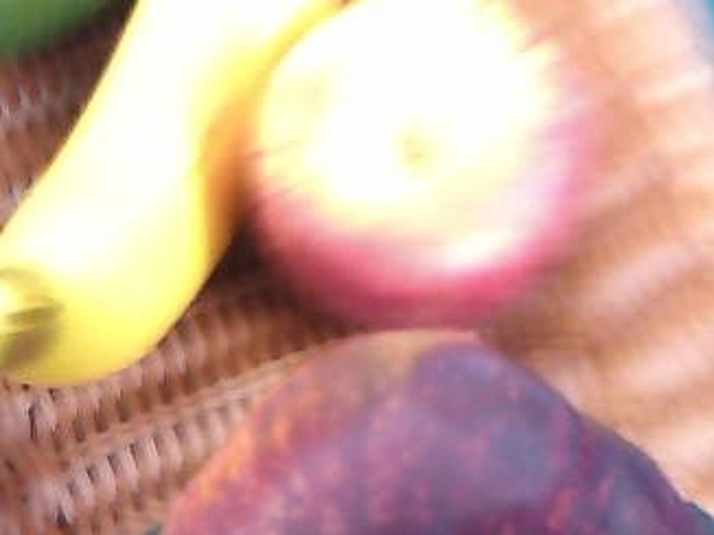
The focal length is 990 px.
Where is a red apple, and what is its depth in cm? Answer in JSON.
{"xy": [417, 165], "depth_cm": 18.9}
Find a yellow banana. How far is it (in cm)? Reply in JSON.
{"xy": [117, 237], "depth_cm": 18.8}
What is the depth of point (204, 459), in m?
0.24
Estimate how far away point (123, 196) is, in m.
0.19
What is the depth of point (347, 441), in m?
0.08
